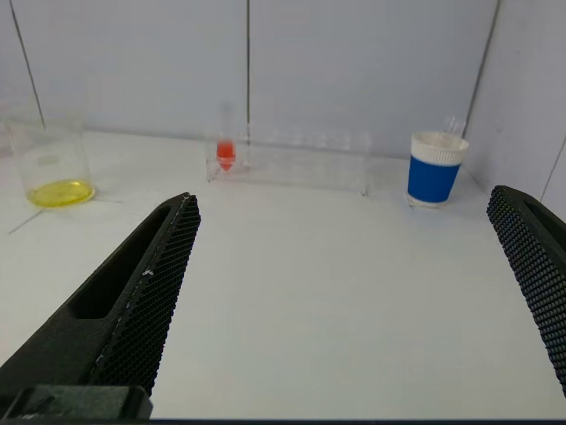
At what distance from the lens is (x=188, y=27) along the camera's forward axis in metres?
0.658

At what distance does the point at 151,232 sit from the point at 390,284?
1.027 ft

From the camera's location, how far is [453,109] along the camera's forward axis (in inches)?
26.20

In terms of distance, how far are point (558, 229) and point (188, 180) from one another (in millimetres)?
528

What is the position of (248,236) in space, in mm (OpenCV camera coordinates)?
(-39, 28, 446)

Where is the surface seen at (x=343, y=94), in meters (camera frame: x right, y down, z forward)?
(0.108, -0.209, 0.677)

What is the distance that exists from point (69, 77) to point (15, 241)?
41.8cm

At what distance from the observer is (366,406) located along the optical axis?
259 millimetres

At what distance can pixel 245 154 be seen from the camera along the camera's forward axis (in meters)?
0.572

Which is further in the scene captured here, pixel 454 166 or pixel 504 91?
pixel 504 91

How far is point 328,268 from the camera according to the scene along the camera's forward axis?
1.304 feet

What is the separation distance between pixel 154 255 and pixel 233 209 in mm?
403

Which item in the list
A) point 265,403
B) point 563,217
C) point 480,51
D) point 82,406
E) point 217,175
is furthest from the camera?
point 480,51

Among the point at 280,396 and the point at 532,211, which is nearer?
the point at 532,211

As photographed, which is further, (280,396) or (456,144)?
(456,144)

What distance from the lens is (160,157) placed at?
2.138ft

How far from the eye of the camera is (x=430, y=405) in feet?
0.852

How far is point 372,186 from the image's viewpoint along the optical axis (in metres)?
0.584

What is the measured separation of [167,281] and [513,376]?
0.970ft

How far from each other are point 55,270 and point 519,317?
1.448 feet

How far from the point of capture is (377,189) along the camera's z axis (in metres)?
0.576

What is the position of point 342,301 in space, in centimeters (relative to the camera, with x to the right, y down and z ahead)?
(5.6, 8.3, 35.4)

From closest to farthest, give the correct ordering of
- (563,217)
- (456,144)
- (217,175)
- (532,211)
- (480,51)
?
(532,211) → (563,217) → (456,144) → (217,175) → (480,51)
